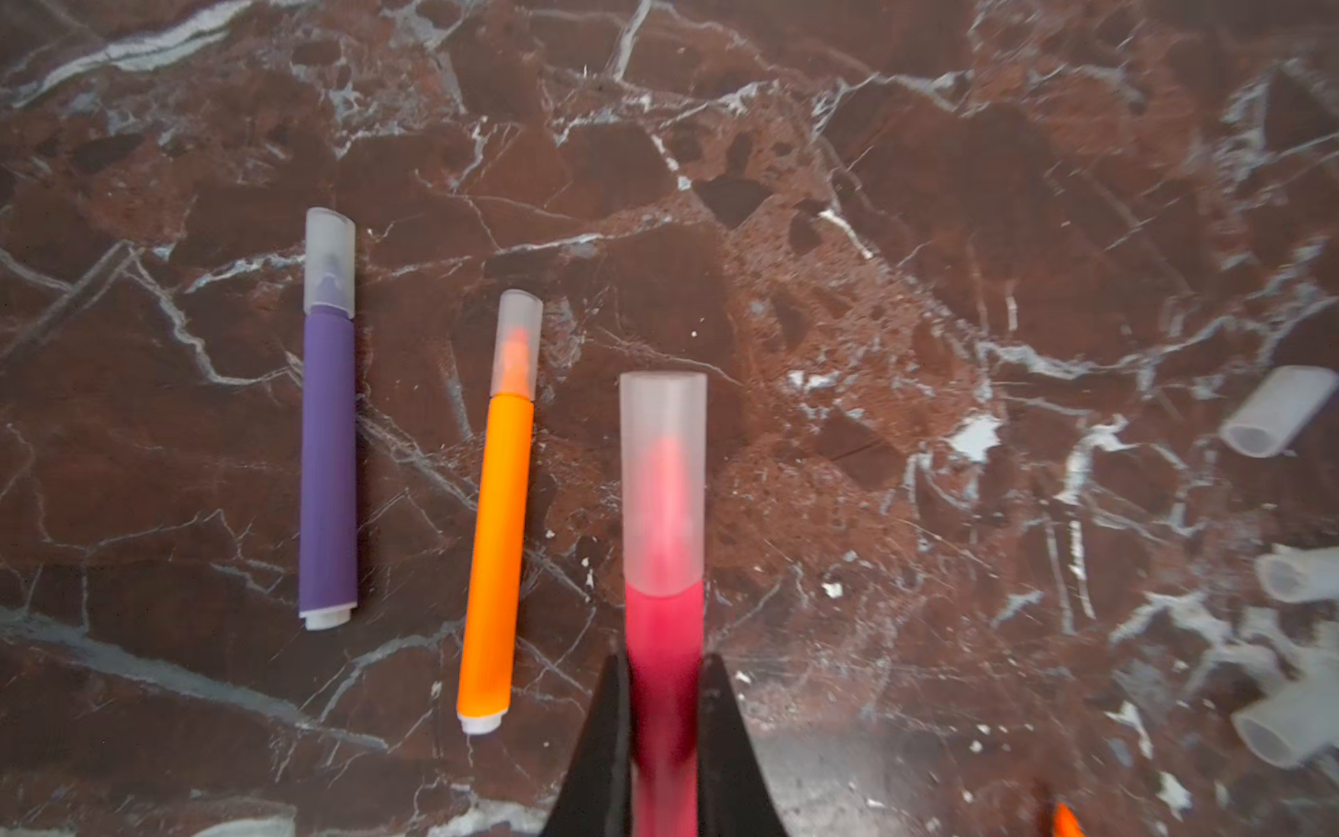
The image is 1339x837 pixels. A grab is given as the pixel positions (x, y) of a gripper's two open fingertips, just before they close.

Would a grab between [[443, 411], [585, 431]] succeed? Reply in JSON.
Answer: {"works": true}

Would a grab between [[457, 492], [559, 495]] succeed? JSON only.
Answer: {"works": true}

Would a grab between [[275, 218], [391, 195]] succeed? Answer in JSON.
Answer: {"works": false, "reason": "slips"}

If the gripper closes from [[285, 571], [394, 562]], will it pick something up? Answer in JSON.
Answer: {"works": false, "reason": "off_balance"}

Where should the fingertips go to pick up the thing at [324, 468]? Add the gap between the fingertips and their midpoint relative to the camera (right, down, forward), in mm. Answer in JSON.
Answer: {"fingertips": [[287, 415], [390, 400]], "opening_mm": 35, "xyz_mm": [-117, -3, 168]}

